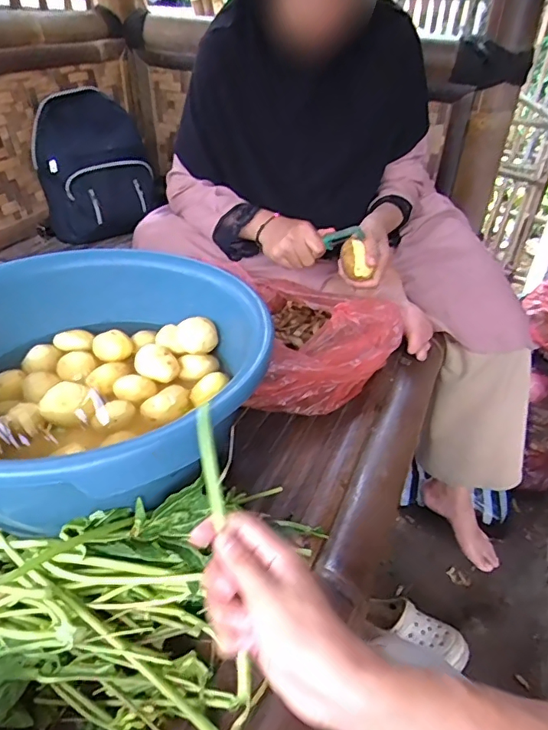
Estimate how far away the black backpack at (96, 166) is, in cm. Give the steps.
Edges: (73, 88), (114, 237)
Actual size ≈ 33.5 cm
Apparent size = sqrt((114 - 73)^2 + (237 - 88)^2) = 155 px
Focal length ≈ 510 px
Depth = focal length * actual size / apparent size = 510 * 33.5 / 155 = 110.2 cm
